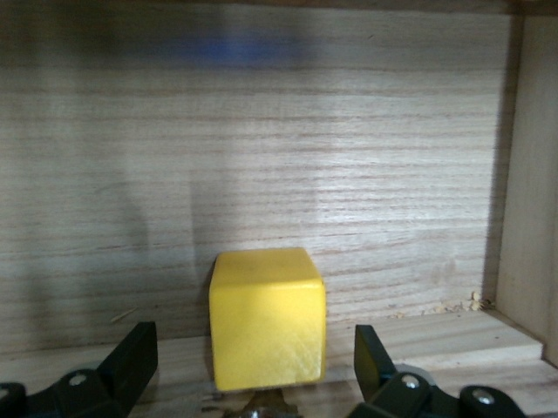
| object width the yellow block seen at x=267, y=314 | 5.0 centimeters. |
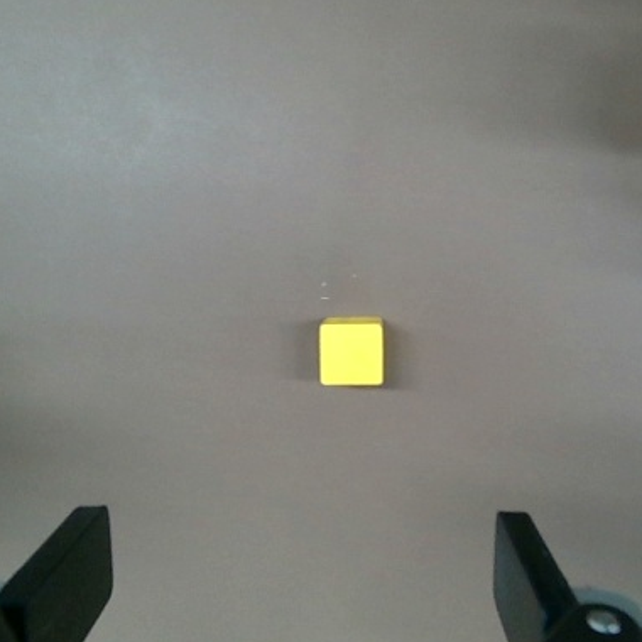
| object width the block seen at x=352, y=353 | 5.5 centimeters. |
